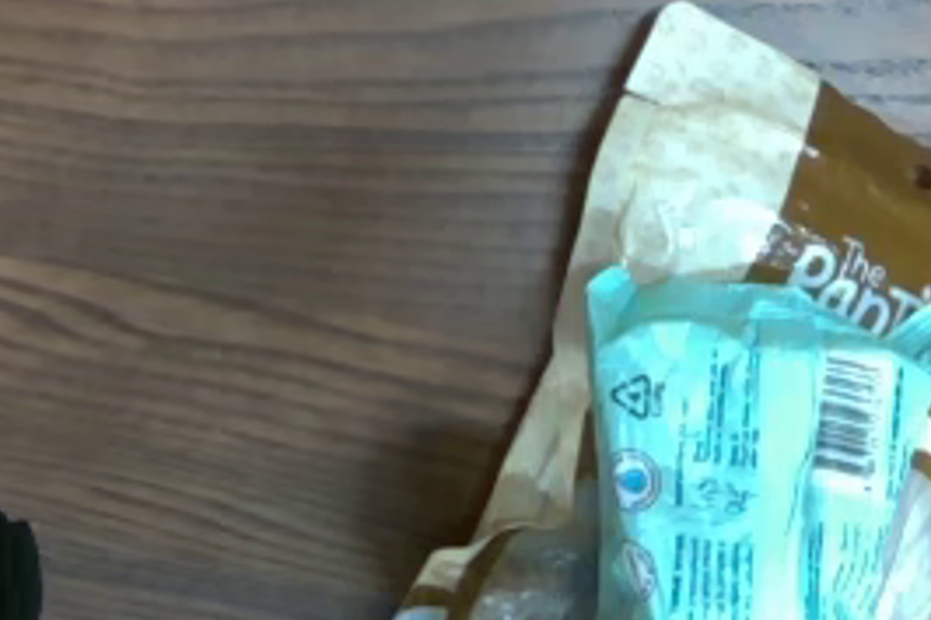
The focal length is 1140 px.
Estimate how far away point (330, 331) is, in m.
0.298
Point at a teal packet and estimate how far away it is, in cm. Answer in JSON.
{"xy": [761, 404], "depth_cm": 24.3}
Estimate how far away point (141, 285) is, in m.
0.298
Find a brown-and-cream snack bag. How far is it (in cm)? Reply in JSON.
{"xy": [761, 187], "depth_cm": 26.2}
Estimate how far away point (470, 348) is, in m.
0.297
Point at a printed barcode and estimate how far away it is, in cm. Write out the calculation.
Position in the image: (855, 383)
Edges: (846, 479), (861, 358)
Size in the image = √((861 − 846)² + (479 − 358)²) = 122 px
True size ≈ 2.6 cm
Depth = focal length × true size / size in the image = 1140 × 2.6 / 122 = 24.3 cm
